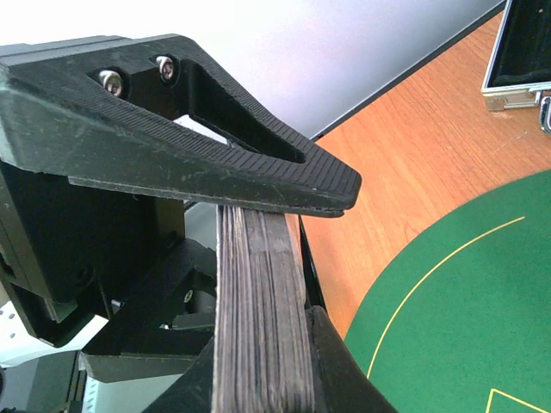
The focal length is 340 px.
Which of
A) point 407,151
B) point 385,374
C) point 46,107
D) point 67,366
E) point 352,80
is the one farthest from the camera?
point 67,366

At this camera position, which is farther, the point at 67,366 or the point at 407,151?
the point at 67,366

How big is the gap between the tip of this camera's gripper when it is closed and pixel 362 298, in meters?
0.283

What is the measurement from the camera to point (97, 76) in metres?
0.085

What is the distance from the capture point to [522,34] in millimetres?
350

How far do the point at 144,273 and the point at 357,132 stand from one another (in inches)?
15.38

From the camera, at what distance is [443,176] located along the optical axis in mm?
356

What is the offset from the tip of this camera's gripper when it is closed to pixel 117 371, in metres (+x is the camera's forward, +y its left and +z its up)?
(0.016, 0.054, -0.023)

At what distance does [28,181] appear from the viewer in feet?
0.263

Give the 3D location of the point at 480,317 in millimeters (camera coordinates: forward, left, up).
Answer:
(281, -173, -95)

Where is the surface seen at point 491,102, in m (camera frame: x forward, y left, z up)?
(0.342, -0.222, 0.105)

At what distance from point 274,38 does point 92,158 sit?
43.1cm

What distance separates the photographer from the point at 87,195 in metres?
0.099

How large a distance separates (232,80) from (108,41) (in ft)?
0.132

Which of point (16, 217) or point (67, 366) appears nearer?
point (16, 217)

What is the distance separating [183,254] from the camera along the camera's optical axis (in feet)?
0.451

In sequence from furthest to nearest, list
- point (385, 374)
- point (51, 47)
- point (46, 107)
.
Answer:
point (385, 374) → point (51, 47) → point (46, 107)

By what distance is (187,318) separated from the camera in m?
0.116

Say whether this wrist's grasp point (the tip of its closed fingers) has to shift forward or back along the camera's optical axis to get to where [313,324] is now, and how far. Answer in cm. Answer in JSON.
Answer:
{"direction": "back", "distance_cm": 2.6}

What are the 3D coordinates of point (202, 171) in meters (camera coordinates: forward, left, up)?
(0.075, 0.016, 0.007)

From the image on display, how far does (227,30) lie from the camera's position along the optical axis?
0.427 meters

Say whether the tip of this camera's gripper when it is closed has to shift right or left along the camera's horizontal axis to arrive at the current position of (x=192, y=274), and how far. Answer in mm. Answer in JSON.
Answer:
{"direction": "left", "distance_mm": 34}

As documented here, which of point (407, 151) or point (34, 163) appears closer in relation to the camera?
point (34, 163)

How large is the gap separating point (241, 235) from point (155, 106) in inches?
1.96

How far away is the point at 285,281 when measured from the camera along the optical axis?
0.234ft

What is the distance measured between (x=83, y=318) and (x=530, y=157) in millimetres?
371
